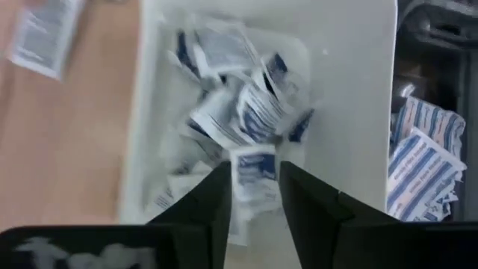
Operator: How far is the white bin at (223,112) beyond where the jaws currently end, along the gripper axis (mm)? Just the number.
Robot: 47
